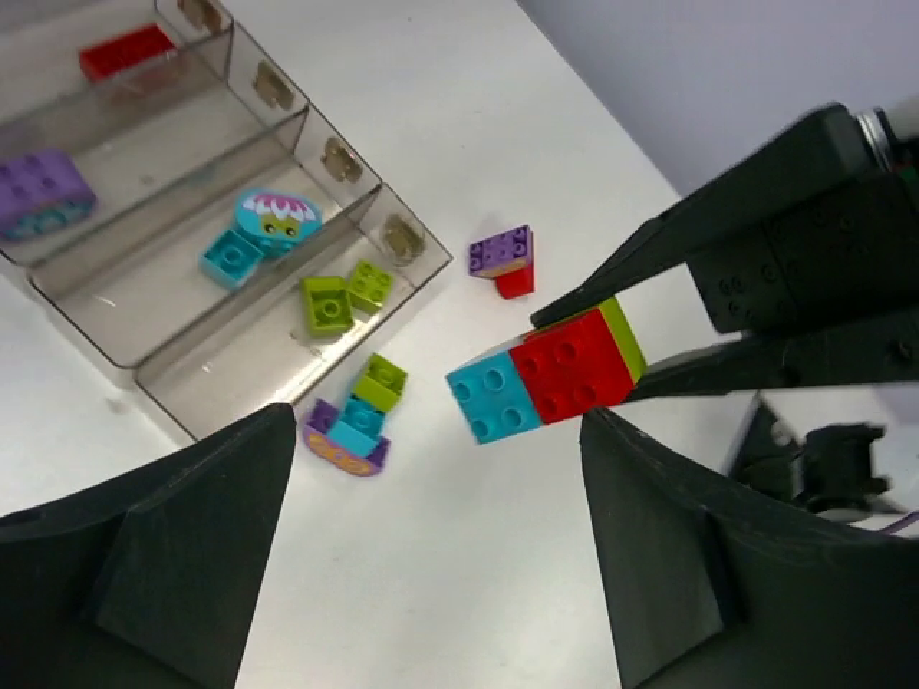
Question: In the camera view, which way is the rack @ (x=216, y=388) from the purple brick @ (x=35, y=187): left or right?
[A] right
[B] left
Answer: [A] right

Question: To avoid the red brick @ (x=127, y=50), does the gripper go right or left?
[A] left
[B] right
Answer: [B] right

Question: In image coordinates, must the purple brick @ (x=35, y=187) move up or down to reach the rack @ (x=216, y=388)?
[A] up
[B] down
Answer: [B] down

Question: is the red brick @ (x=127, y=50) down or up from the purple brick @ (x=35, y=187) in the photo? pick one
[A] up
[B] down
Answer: [A] up

